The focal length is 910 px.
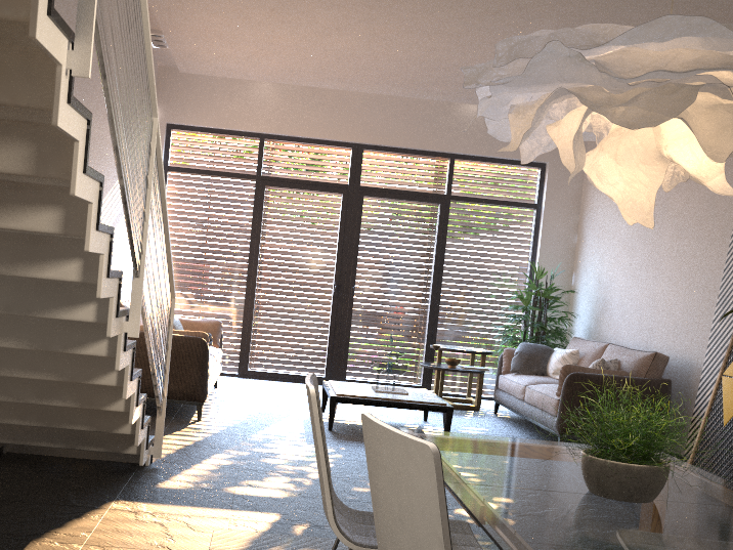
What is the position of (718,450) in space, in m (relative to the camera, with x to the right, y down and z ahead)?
(2.48, 1.24, 6.50)

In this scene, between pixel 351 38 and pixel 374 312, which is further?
pixel 374 312

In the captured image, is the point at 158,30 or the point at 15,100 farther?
the point at 158,30

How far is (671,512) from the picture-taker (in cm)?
238

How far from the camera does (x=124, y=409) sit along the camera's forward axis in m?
4.62

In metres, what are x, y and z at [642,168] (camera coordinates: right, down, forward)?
(0.70, -0.27, 2.36)

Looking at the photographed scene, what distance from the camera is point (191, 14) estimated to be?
792cm

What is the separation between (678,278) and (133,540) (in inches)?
231

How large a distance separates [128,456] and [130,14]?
3.10 meters

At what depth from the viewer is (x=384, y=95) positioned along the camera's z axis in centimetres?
1083

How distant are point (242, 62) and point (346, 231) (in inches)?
94.9

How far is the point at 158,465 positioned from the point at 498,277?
254 inches

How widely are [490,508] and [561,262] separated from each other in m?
8.32

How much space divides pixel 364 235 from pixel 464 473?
844 cm

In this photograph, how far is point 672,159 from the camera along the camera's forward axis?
7.86ft

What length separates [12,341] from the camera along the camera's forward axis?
4.00 meters

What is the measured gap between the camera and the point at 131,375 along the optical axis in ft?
14.3

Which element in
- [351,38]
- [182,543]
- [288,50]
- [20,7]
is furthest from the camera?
[288,50]

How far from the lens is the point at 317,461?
2.69 metres

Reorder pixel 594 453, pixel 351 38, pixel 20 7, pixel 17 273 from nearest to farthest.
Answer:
pixel 20 7
pixel 594 453
pixel 17 273
pixel 351 38

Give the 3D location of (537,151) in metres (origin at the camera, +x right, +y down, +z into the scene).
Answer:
(0.53, -0.38, 2.86)

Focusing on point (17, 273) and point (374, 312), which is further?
point (374, 312)

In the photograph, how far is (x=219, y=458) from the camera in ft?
19.4
